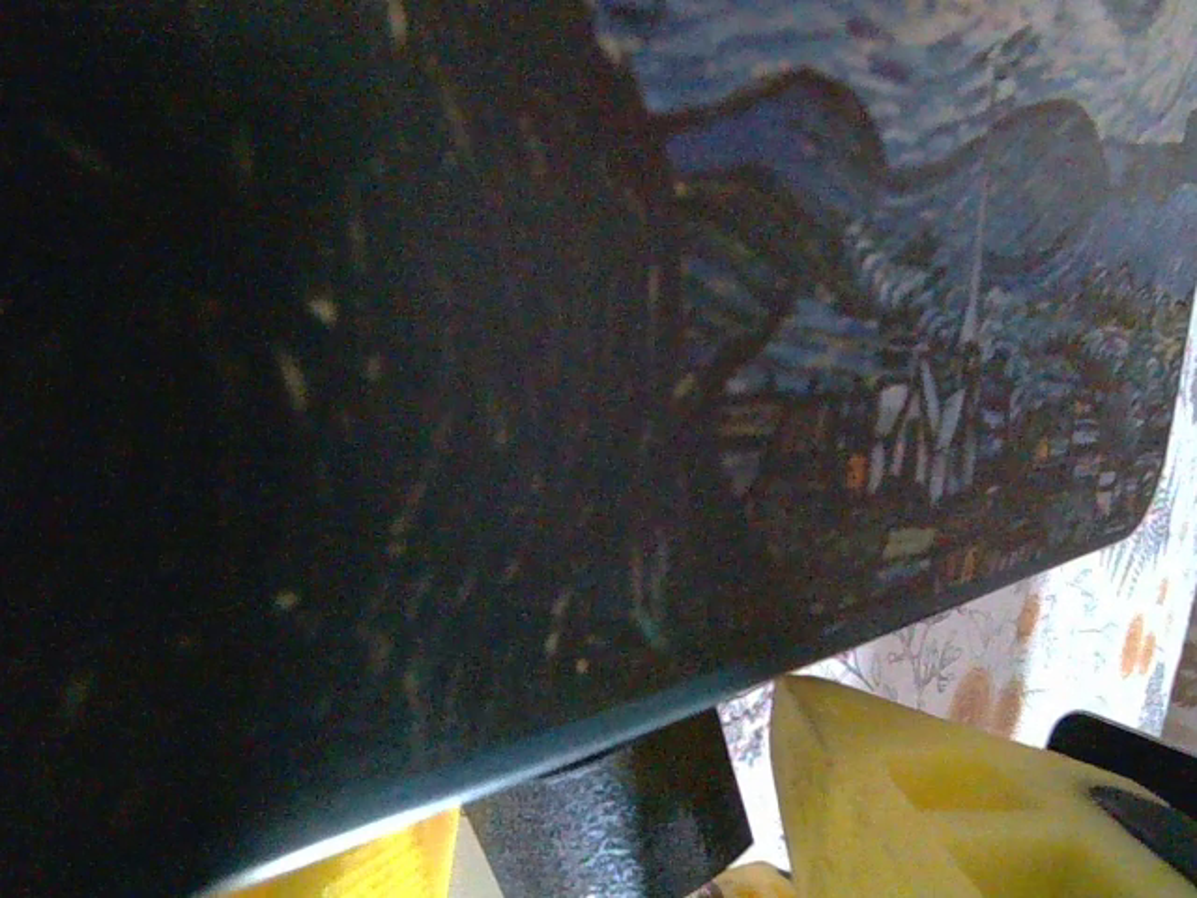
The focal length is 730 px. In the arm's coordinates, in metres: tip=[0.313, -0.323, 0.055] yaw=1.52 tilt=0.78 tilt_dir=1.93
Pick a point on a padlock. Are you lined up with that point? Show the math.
Padlock: pixel (599, 814)
Going straight down, the gripper lands at: (619, 716)
Gap right in the picture: about -0.015 m
Gap up in the picture: about 0.000 m
Picture right, in the arm's axes = (cos(yaw), sin(yaw)) = (cos(1.52), sin(1.52)) = (0.051, 0.999)
Picture up, in the arm's axes = (-sin(yaw), cos(yaw)) = (-0.999, 0.051)
Move = gap right * picture right + gap up * picture up = -0.015 * (0.051, 0.999) + 0.000 * (-0.999, 0.051) = (-0.001, -0.015) m
Goal = tip + move = (0.313, -0.323) + (-0.001, -0.015) = (0.312, -0.338) m
Distance to move = sqrt((-0.001)^2 + (-0.015)^2) = 0.015 m
Lined up (within 0.02 m)? 0.015 < 0.02, so yes
